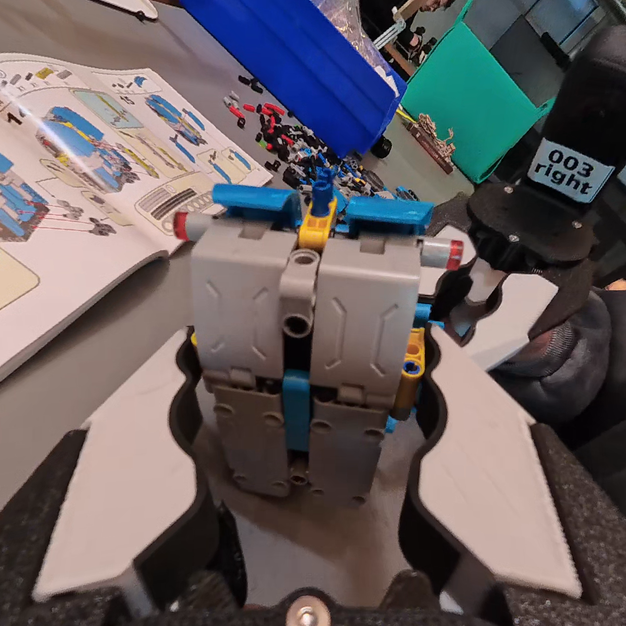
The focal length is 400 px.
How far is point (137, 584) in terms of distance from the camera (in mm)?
56

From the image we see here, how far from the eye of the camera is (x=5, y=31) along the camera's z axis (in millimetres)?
269

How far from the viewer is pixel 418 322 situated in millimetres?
129

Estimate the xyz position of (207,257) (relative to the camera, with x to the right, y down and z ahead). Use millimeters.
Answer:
(-26, -12, 99)

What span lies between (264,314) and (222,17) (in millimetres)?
551

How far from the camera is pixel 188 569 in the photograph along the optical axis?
0.214ft

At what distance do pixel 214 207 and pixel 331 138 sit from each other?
33.0 cm

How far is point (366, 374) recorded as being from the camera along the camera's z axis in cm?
10.6

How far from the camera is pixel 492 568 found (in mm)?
57

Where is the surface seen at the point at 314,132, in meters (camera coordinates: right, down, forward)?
(0.002, -0.230, 0.557)

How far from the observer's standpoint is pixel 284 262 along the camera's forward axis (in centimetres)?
9.9

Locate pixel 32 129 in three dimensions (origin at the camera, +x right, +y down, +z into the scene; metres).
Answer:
(-0.144, -0.091, 0.218)

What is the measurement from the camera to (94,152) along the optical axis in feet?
0.75

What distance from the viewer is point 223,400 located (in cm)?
12.2
